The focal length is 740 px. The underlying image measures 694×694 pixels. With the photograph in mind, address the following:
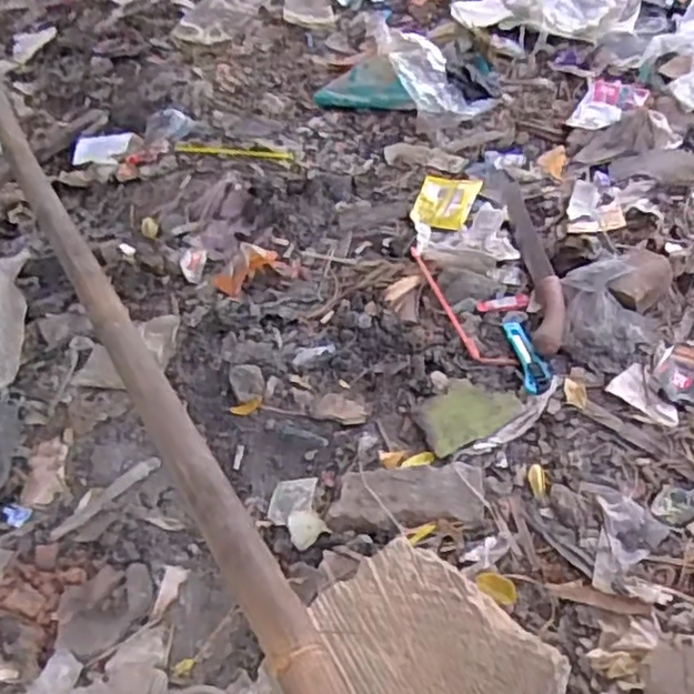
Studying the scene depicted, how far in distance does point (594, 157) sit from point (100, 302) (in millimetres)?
783

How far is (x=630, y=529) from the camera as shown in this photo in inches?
27.96

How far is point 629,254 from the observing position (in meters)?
0.978

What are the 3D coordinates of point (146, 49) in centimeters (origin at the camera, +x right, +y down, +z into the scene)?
(-41.3, -63.0, 167.0)

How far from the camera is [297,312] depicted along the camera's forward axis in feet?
3.433

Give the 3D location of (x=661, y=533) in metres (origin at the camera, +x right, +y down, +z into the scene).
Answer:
(0.313, 0.186, 0.700)

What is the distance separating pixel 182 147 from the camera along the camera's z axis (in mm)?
1399

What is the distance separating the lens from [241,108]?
1466mm

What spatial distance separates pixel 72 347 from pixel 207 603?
467 millimetres

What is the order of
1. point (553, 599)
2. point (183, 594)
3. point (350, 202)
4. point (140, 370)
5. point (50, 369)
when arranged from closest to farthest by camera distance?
point (553, 599) → point (183, 594) → point (140, 370) → point (50, 369) → point (350, 202)

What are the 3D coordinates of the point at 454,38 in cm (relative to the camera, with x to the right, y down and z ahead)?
(21.8, -60.7, 145.9)

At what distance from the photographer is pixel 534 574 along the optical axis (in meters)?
0.696

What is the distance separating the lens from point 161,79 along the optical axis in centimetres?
156.2

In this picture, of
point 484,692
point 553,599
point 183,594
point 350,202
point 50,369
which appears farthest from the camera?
point 350,202

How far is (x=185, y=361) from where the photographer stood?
103.1 centimetres

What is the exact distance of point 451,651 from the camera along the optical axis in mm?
599

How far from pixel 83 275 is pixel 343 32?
87.2cm

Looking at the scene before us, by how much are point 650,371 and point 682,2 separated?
98.1 cm

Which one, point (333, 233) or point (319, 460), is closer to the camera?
point (319, 460)

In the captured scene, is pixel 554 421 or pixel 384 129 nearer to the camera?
pixel 554 421

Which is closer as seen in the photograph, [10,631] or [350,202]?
[10,631]

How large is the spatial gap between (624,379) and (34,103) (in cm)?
138.5

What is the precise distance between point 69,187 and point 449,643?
1083mm
